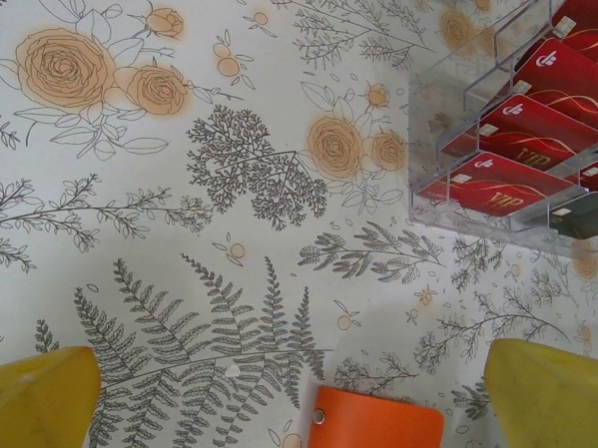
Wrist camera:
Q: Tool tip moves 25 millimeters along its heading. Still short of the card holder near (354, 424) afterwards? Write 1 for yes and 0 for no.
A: 1
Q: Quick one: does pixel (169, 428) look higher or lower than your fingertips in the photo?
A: lower
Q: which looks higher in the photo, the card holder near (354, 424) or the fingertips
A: the fingertips
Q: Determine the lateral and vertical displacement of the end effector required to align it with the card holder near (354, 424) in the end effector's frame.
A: 33 millimeters right, 101 millimeters down
